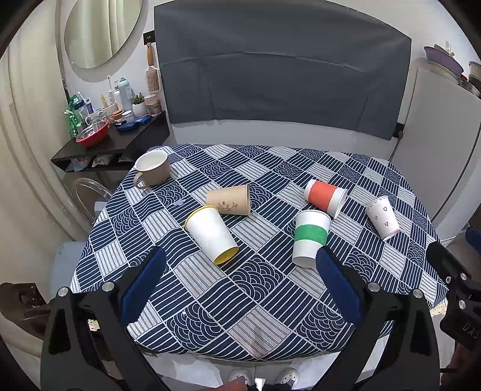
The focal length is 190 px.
In the photo, is the beige ceramic mug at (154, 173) right or left of the brown cup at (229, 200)?
left
Is the brown cup thinner than 0.083 meters across? Answer yes or no.
yes
Along the camera's depth axis, is the navy-and-white patterned cloth at (259, 307) closer or farther than the beige ceramic mug?
closer
Horizontal direction for moving the beige ceramic mug to the navy-and-white patterned cloth at (259, 307)? (left/right)
right
Against the beige ceramic mug, is the navy-and-white patterned cloth at (259, 307) down or up in the picture?
down
From the brown cup, is the navy-and-white patterned cloth at (259, 307) down or up in the frame?
down
